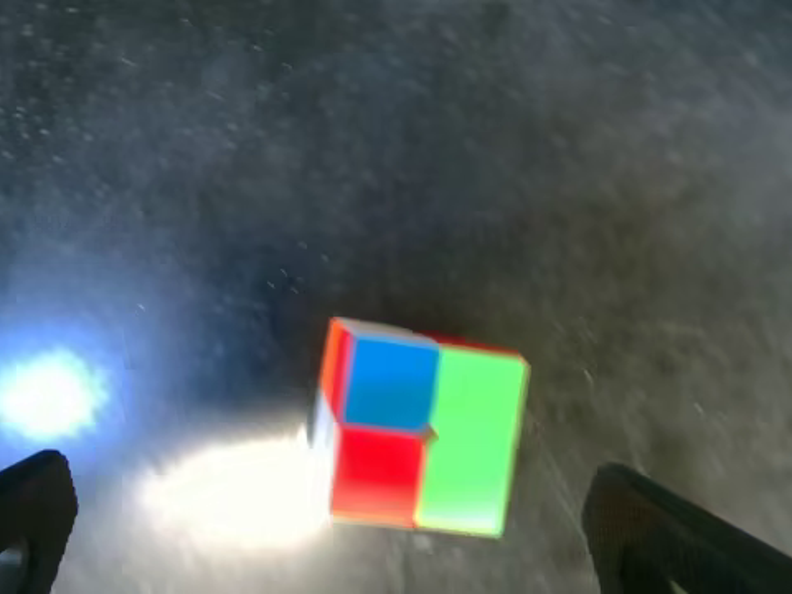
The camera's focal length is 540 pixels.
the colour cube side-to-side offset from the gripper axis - right: 23 millimetres
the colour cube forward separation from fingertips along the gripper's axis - 40 millimetres
